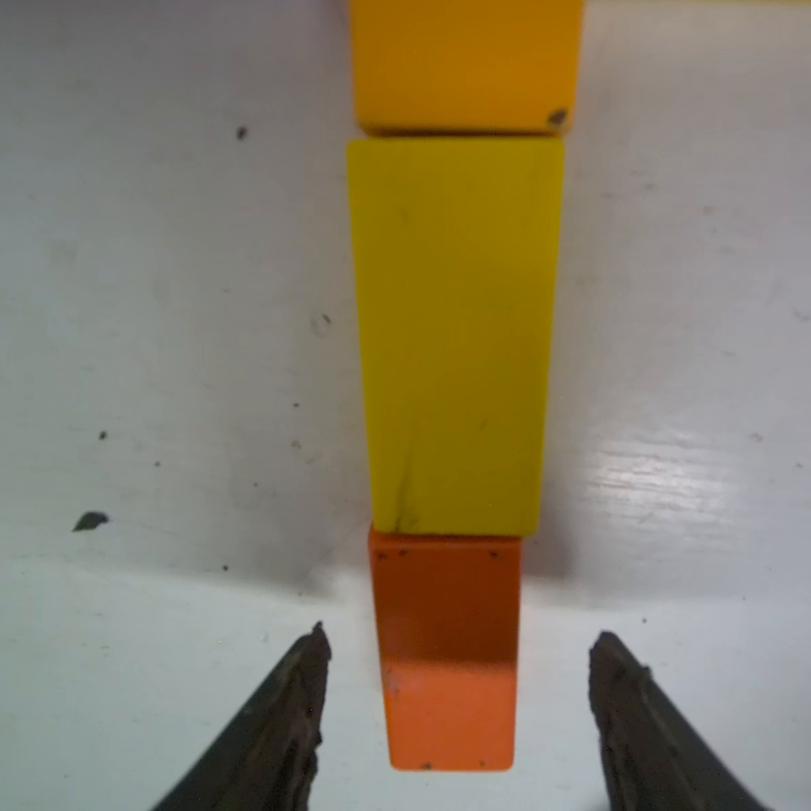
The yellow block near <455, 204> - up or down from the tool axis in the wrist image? up
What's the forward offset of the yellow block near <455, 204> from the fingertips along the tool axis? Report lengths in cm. 0.7
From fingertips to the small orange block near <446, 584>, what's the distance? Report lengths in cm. 2.0
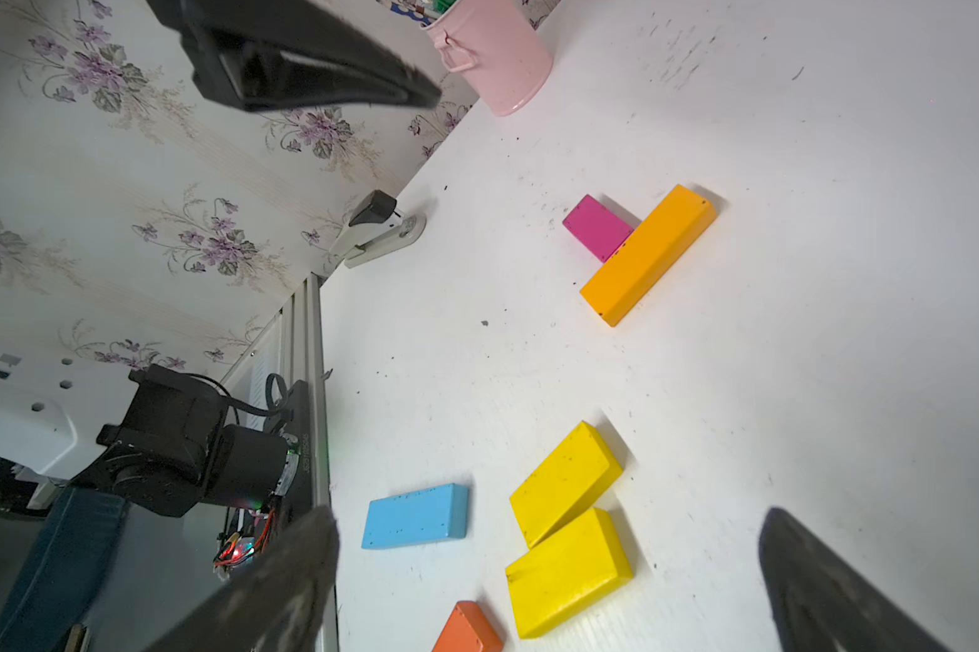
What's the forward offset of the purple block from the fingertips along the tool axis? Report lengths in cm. 22.6
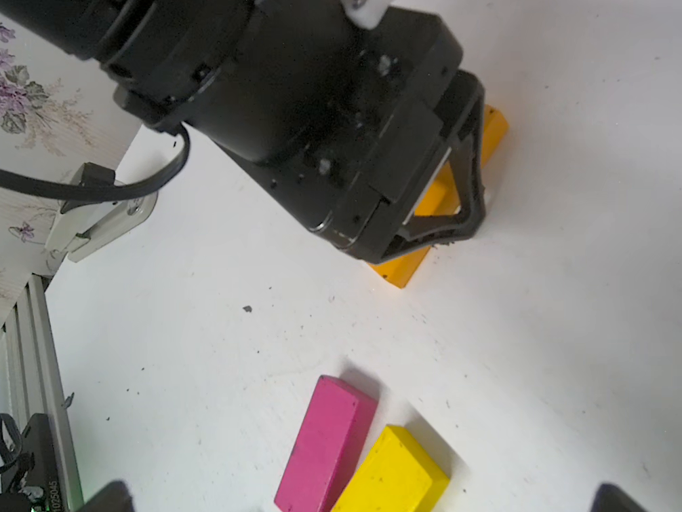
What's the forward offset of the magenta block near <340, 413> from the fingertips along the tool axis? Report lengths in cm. 9.3
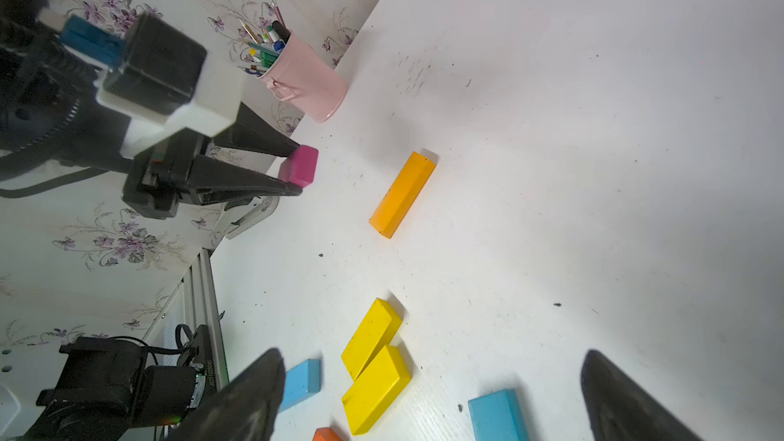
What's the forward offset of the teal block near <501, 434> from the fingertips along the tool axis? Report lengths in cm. 3.8
